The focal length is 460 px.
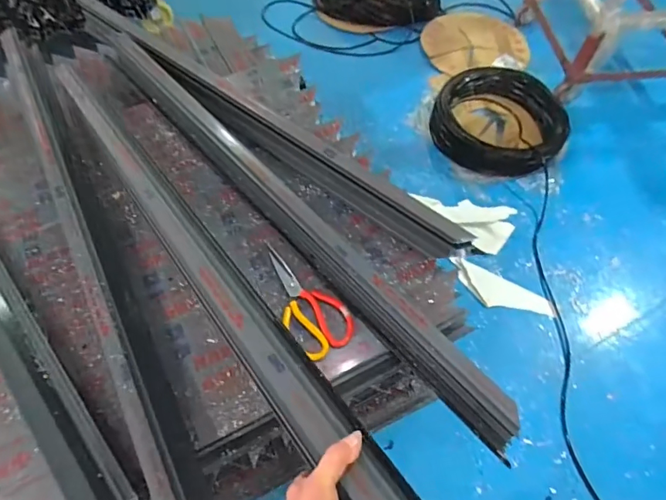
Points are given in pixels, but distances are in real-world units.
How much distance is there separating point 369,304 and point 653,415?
1025 millimetres

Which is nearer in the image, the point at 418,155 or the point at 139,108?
the point at 139,108

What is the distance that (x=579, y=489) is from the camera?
111.7cm

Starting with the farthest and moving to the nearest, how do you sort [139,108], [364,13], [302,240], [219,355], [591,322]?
[364,13]
[591,322]
[139,108]
[302,240]
[219,355]

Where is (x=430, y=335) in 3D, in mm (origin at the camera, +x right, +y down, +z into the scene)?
(140, 123, 652)

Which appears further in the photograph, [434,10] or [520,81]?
[434,10]

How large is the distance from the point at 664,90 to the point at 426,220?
1.633 metres

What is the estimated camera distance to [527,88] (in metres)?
1.672

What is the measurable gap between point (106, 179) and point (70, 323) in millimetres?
289

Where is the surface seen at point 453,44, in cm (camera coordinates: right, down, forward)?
(52.4, -89.3, 197.8)

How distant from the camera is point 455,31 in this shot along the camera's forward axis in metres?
2.005

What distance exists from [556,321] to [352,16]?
5.143 ft

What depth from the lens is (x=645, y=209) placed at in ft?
5.049

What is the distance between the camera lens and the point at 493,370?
4.224ft

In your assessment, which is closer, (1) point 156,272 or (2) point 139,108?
(1) point 156,272

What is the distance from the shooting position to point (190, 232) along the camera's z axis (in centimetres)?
61.2

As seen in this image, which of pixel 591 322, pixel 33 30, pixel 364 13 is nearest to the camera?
pixel 591 322

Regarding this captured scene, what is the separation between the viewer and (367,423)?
38.34 inches

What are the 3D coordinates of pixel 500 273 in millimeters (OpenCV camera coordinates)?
(526, 73, 1431)

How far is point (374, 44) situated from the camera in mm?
1980

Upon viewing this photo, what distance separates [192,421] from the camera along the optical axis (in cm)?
64.6

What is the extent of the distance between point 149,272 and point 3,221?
29.4cm

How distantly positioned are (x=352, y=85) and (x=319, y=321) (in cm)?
140.8
